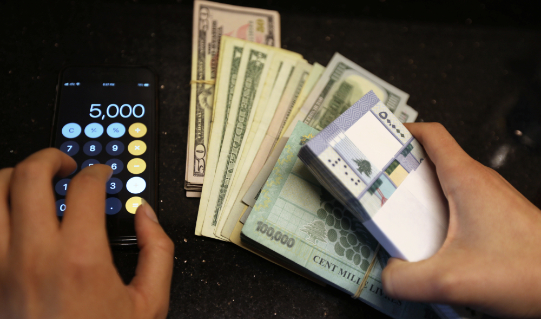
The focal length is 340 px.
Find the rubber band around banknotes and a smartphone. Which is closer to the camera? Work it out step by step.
Rubber band around banknotes: pixel (366, 274), depth ~ 23.2 cm
Smartphone: pixel (109, 137), depth ~ 25.8 cm
Depths: 23.2 < 25.8
Answer: rubber band around banknotes
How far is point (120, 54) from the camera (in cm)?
29.4
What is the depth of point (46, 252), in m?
0.15
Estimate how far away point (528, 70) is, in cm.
34.0
